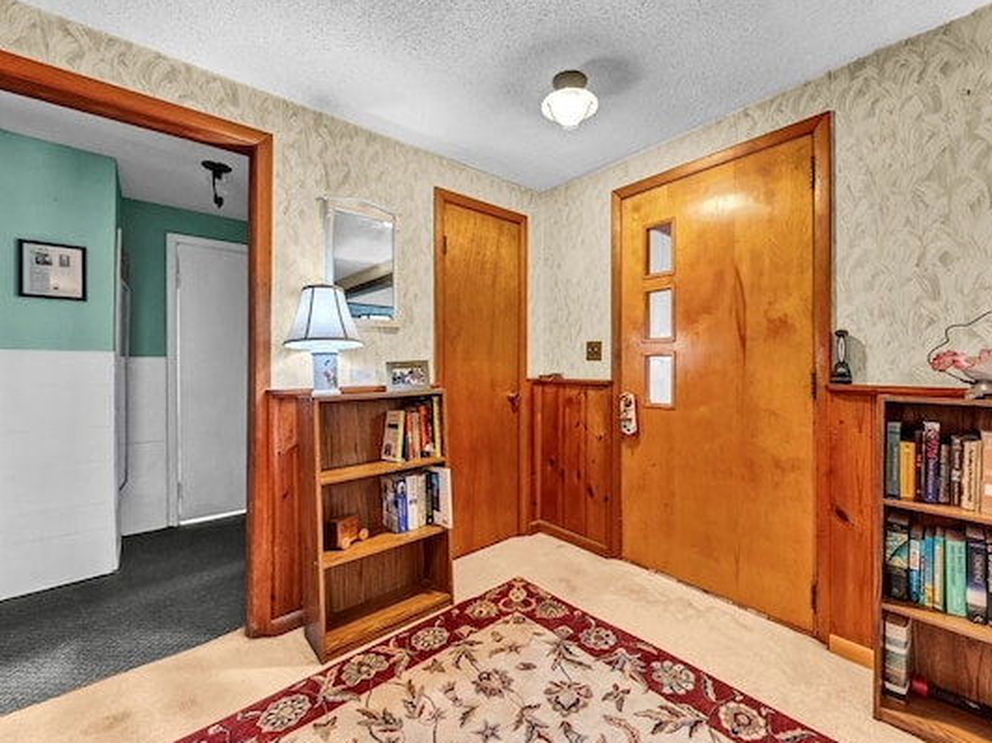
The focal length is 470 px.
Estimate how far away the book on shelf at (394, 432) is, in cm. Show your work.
Endpoints: (394, 409), (391, 461)
Actual size ≈ 25.2 cm
Apparent size = √((394 − 391)² + (461 − 409)²) = 52 px
Depth = focal length × actual size ÷ apparent size = 470 × 25.2 ÷ 52 = 227.8 cm
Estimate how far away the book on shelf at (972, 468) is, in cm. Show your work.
Endpoints: (973, 435), (970, 510)
Actual size ≈ 23.9 cm
Apparent size = √((973 − 970)² + (510 − 435)²) = 75 px
Depth = focal length × actual size ÷ apparent size = 470 × 23.9 ÷ 75 = 149.8 cm
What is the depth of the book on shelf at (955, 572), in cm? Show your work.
Endpoints: (956, 530), (955, 615)
Actual size ≈ 27.4 cm
Apparent size = √((956 − 955)² + (615 − 530)²) = 85 px
Depth = focal length × actual size ÷ apparent size = 470 × 27.4 ÷ 85 = 151.5 cm
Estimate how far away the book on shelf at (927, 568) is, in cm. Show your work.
Endpoints: (927, 527), (926, 607)
Actual size ≈ 26.8 cm
Apparent size = √((927 − 926)² + (607 − 527)²) = 80 px
Depth = focal length × actual size ÷ apparent size = 470 × 26.8 ÷ 80 = 157.4 cm
